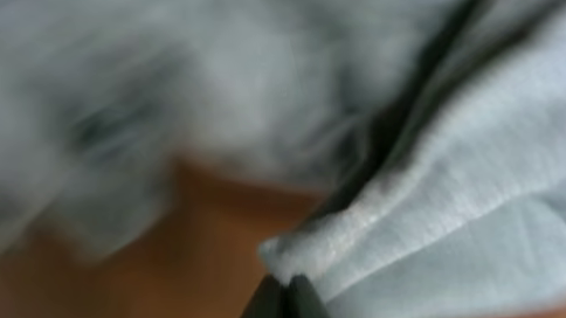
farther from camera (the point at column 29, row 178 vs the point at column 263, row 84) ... point at column 29, row 178
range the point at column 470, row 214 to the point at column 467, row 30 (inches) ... 4
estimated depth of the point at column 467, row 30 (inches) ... 7
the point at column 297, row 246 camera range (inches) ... 8
